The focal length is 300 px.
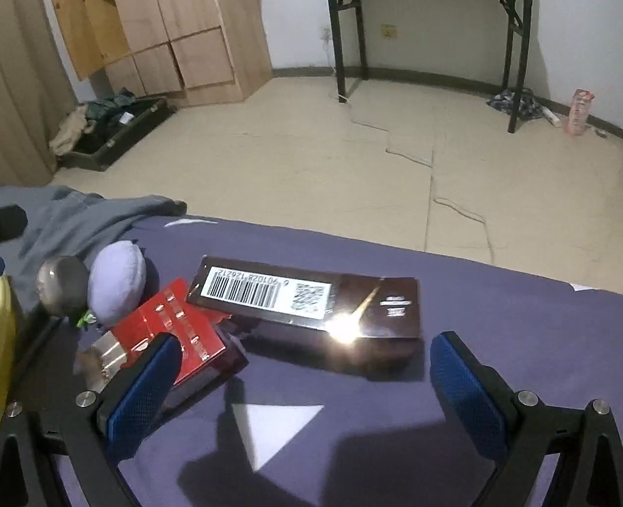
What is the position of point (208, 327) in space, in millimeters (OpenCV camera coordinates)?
(-55, 40, 158)

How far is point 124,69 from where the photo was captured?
1590 millimetres

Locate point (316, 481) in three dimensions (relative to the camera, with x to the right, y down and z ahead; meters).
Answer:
(0.004, 0.122, 0.134)

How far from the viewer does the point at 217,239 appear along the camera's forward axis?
26.3cm

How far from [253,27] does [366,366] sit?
2.005 meters

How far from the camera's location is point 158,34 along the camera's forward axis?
1.354 metres

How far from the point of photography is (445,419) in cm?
14.4

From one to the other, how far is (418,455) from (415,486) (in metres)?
0.019

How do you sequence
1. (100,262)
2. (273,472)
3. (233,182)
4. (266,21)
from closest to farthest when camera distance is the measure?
(273,472), (100,262), (233,182), (266,21)

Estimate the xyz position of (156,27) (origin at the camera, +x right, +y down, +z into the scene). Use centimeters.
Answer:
(-91.6, -135.7, 131.4)

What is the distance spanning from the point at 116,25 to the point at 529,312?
2397 mm

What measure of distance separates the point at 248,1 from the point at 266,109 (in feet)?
2.499

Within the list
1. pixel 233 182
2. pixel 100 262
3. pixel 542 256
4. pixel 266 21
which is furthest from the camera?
pixel 266 21

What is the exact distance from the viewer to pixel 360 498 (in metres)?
0.124

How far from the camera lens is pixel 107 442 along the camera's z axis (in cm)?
5.3

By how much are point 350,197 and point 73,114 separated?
193.8cm

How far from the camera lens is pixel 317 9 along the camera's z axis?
4.679 feet

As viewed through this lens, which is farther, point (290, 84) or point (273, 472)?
point (290, 84)

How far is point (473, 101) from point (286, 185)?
47.13 inches

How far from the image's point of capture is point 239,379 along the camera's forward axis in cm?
17.6

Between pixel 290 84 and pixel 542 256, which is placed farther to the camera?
pixel 290 84

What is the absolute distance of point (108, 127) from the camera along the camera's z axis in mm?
1473

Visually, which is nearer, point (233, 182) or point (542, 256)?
point (542, 256)
